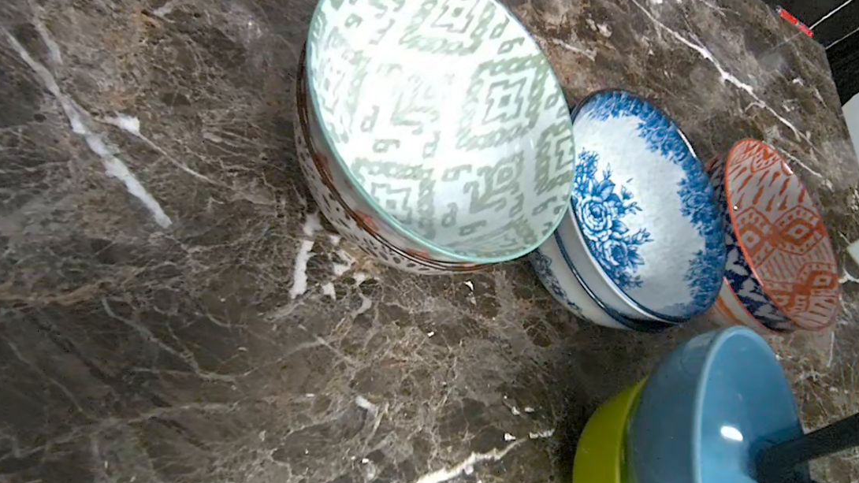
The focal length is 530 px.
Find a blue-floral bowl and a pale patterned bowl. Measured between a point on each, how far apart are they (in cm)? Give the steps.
Blue-floral bowl: pixel (646, 216), depth ≈ 31.2 cm
Pale patterned bowl: pixel (436, 98), depth ≈ 24.8 cm
Difference across the image ≈ 12.9 cm
Depth difference = 31.2 - 24.8 = 6.4 cm
Total distance = √(difference across the image² + depth difference²) = √(12.9² + 6.4²) = 14.4 cm
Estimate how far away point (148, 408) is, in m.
0.184
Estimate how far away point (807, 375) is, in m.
0.437
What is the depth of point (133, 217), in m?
0.199
